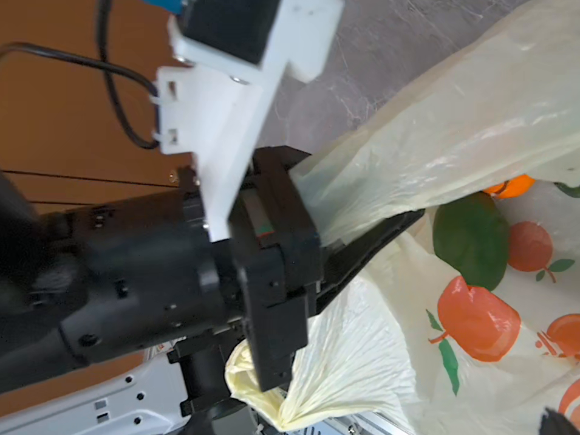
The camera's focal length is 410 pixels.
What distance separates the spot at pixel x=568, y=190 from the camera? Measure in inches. 12.1 inches.
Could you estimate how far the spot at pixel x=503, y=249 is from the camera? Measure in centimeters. 32.0 centimeters.
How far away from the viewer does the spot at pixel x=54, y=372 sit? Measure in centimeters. 16.8 centimeters.
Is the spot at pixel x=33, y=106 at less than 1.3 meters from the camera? Yes.
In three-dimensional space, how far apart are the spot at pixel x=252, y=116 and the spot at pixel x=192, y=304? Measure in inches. 2.7 inches.
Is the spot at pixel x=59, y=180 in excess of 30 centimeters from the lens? Yes.
